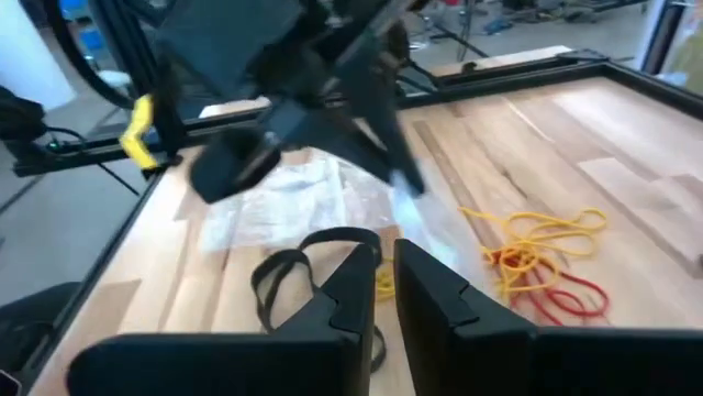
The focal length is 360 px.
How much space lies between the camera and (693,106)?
0.451 meters

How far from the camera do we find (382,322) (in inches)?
11.05

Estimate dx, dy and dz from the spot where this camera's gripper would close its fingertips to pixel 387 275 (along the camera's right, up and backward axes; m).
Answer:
(0.024, -0.050, -0.208)

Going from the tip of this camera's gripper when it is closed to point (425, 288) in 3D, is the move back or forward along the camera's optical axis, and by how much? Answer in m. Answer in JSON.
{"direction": "back", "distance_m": 0.034}

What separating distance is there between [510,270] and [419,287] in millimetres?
252

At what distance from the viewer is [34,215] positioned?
80.45 inches

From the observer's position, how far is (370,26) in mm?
177

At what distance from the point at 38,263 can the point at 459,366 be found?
221.0cm

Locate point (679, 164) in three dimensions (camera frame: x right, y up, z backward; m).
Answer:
(0.356, 0.036, -0.381)

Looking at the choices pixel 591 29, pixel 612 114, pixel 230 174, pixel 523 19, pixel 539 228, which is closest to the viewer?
pixel 230 174

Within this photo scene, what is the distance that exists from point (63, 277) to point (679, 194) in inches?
79.67

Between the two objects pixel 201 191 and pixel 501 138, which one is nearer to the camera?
pixel 201 191

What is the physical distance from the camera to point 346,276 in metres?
0.078

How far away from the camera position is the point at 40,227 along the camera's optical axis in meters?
1.925

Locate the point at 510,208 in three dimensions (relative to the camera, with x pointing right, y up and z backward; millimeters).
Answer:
(166, -11, -365)

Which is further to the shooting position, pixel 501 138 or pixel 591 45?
pixel 591 45

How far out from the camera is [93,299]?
347 mm

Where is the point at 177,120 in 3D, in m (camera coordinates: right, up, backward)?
(-0.281, 0.127, -0.583)

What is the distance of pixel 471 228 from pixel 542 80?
386 millimetres

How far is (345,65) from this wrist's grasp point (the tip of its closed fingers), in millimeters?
106

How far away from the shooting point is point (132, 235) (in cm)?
42.4

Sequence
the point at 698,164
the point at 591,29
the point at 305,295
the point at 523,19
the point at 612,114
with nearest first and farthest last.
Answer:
the point at 305,295 < the point at 698,164 < the point at 612,114 < the point at 591,29 < the point at 523,19

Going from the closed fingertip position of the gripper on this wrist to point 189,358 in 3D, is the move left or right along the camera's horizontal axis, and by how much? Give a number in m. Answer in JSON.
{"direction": "left", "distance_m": 0.026}

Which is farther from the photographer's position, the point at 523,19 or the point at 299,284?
the point at 523,19

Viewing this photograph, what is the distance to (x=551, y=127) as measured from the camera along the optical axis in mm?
483

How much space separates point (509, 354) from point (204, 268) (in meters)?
0.359

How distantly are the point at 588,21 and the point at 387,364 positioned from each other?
170.94 inches
